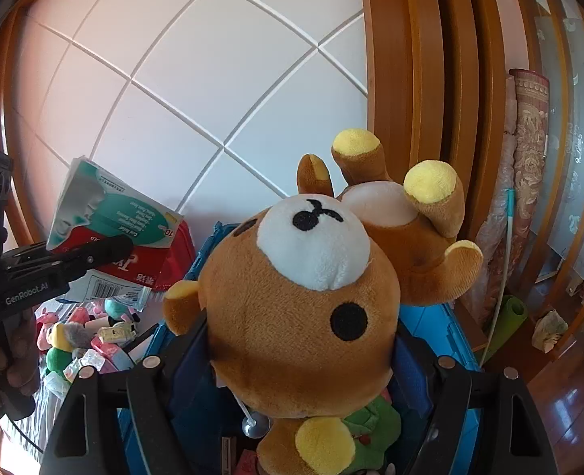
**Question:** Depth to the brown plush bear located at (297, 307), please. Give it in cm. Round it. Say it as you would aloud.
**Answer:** Nine centimetres

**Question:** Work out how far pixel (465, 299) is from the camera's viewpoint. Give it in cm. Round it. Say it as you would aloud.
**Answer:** Ninety-one centimetres

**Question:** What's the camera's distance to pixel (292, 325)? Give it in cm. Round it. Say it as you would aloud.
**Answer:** Nine centimetres

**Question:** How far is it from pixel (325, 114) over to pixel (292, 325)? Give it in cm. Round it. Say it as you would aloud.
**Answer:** Seventy-three centimetres

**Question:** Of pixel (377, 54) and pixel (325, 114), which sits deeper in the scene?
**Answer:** Pixel (325, 114)

